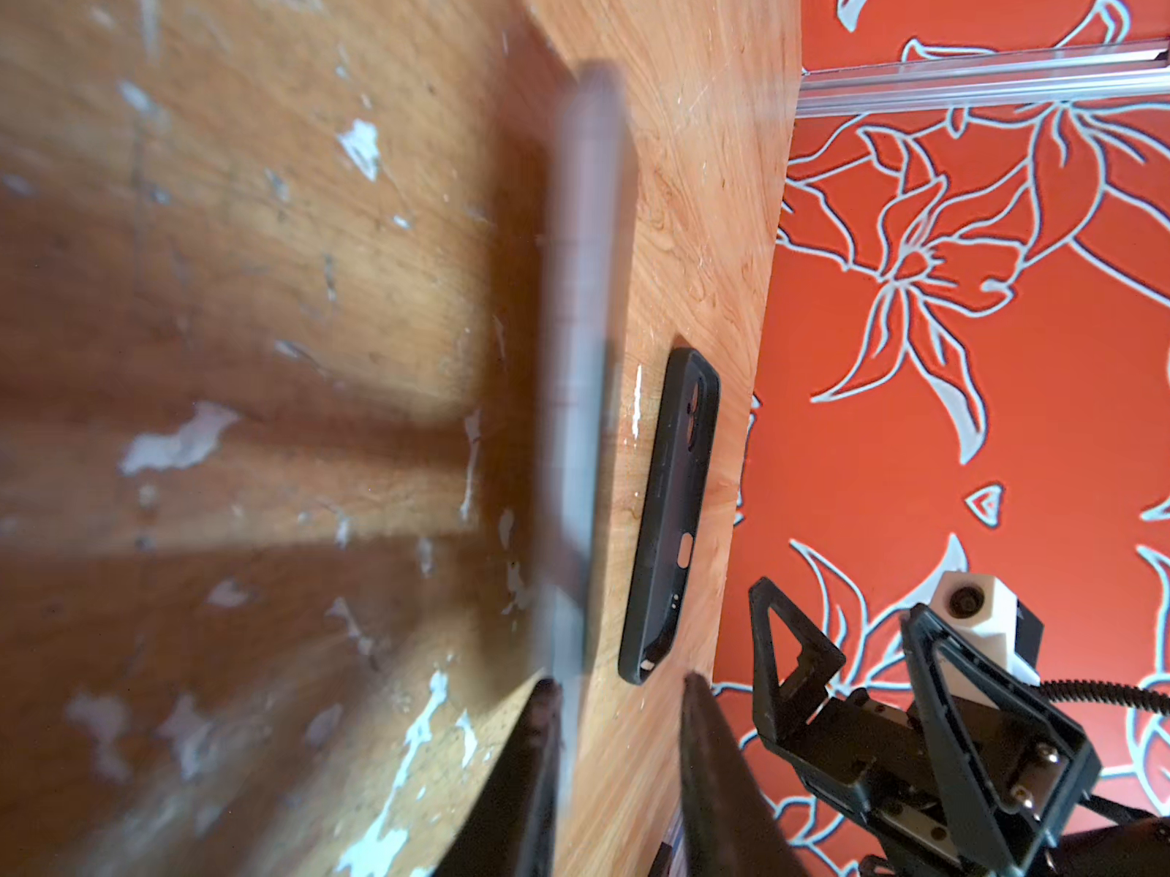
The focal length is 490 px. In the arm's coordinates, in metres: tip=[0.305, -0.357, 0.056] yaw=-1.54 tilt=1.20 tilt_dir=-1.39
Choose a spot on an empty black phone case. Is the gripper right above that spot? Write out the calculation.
Empty black phone case: at (670, 516)
Going straight down, the gripper lands at: (452, 648)
Error right in the picture ≈ 0.142 m
Error up in the picture ≈ -0.039 m, ignoring height (the point only appears above the landing spot because of the viewpoint)
Picture right, in the arm's axes = (cos(yaw), sin(yaw)) = (cos(-1.54), sin(-1.54)) = (0.031, -1.000)
Picture up, in the arm's axes = (-sin(yaw), cos(yaw)) = (1.000, 0.031)
Move = error right × picture right + error up × picture up = 0.142 × (0.031, -1.000) + (-0.039) × (1.000, 0.031) = (-0.035, -0.143) m
Goal = tip + move = (0.305, -0.357) + (-0.035, -0.143) = (0.270, -0.500) m
Length of the move = √((-0.035)² + (-0.143)²) = 0.147 m
Lined up (within 0.02 m)? 0.147 ≥ 0.02, so no
